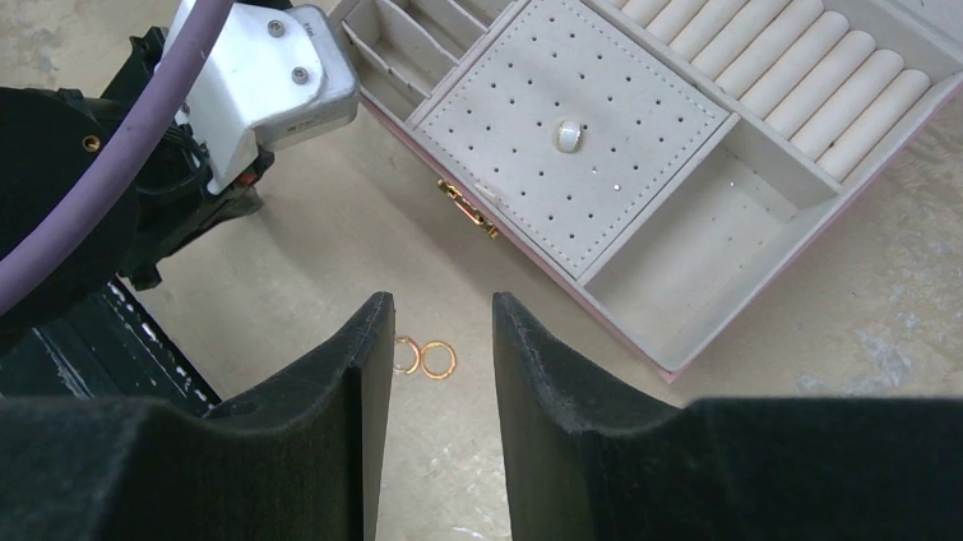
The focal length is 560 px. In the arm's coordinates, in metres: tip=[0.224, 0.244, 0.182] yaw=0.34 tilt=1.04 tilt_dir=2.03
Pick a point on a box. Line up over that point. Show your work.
Box: at (503, 45)
Going straight down, the gripper lands at: (507, 309)
Offset right in the picture ≈ 0.008 m
Offset up in the picture ≈ 0.120 m
Picture right, in the arm's axes = (cos(yaw), sin(yaw)) = (cos(0.34), sin(0.34)) = (0.943, 0.333)
Picture up, in the arm's axes = (-sin(yaw), cos(yaw)) = (-0.333, 0.943)
Move = offset right · picture right + offset up · picture up = 0.008 · (0.943, 0.333) + 0.120 · (-0.333, 0.943) = (-0.032, 0.116) m
Goal = tip + move = (0.224, 0.244) + (-0.032, 0.116) = (0.192, 0.360) m
Length of the move = √((-0.032)² + 0.116²) = 0.120 m
Lined up already (within 0.02 m)? 0.120 ≥ 0.02, so no
